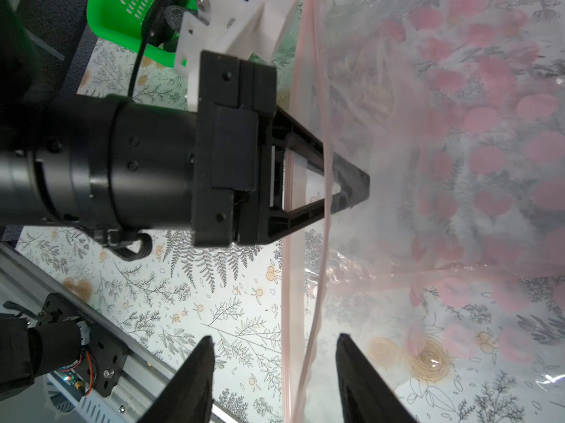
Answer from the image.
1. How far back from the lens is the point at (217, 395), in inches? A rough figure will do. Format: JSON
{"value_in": 11}
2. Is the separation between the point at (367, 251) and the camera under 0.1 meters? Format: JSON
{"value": false}
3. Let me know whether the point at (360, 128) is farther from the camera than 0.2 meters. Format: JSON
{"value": true}
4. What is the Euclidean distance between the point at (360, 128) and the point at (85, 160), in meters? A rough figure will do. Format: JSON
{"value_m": 0.28}
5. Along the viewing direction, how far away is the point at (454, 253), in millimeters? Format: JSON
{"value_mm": 250}
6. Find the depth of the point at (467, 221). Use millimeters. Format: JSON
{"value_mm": 252}
